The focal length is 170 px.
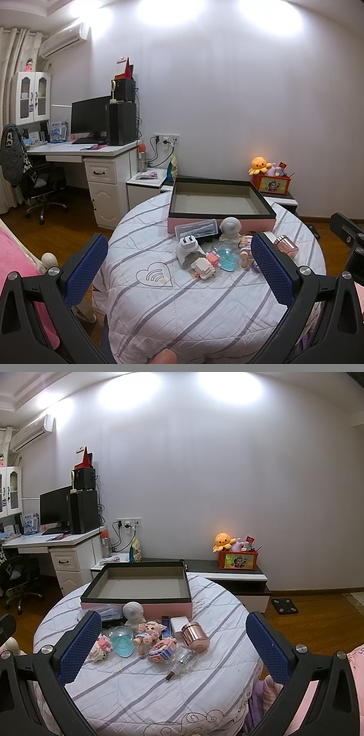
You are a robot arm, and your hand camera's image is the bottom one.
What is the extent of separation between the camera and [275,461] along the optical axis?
1.294 m

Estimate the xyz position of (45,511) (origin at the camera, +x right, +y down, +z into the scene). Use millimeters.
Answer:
(-1457, -492, 1402)

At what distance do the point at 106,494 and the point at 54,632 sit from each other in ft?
4.876

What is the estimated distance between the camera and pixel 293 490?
1359 millimetres

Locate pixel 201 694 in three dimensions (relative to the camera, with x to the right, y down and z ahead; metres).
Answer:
(0.034, 0.220, 0.204)

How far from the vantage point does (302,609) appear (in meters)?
1.417

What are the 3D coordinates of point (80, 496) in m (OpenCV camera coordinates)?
(-0.829, -0.486, 1.197)

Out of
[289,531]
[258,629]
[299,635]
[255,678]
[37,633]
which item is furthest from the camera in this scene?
[289,531]

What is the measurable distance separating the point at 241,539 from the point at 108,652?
1.491 meters

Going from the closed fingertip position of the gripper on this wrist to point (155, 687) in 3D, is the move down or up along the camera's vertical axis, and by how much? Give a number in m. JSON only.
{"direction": "down", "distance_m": 0.172}

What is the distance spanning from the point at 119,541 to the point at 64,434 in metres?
1.510

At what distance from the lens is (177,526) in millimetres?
1557

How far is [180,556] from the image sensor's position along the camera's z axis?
1.637 meters

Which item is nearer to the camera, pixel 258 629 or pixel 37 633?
pixel 258 629

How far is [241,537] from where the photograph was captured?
154.4 cm

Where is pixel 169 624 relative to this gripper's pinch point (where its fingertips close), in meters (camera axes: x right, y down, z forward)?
(-0.022, 0.114, 0.236)

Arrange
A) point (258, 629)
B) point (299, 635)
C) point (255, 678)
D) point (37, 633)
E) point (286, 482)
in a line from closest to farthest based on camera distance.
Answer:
point (258, 629), point (255, 678), point (37, 633), point (299, 635), point (286, 482)

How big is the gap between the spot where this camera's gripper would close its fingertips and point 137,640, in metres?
0.213

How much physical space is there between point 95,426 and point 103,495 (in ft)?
2.664

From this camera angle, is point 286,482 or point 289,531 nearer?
point 286,482

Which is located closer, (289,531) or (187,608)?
(187,608)

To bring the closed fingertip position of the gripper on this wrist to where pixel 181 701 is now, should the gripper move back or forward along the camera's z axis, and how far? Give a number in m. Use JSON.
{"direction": "forward", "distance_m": 0.066}

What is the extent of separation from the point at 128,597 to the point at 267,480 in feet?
5.039

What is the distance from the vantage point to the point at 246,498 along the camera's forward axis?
56.46 inches

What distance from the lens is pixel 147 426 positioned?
127.2cm

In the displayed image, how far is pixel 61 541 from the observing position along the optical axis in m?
1.090

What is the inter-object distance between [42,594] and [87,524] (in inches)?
43.60
